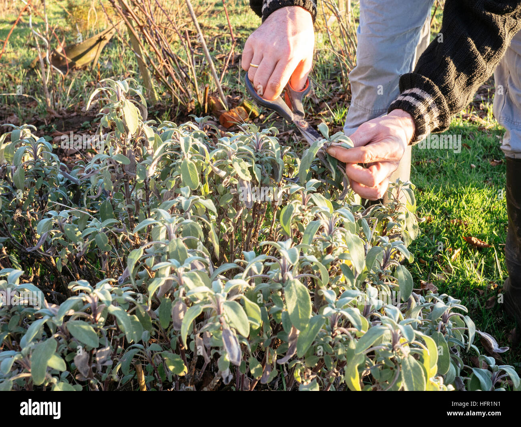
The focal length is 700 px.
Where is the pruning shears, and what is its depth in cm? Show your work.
Location: (296, 116)
Edges: (246, 74), (348, 185)
Apparent span = √((348 − 246)² + (185 − 74)²) = 151 px
Physical span ≈ 19.0 cm
Depth = focal length × physical span / apparent span = 700 × 19.0 / 151 = 88.1 cm
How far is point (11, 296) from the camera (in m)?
0.671
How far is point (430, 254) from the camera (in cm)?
112.7
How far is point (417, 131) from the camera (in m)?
0.855
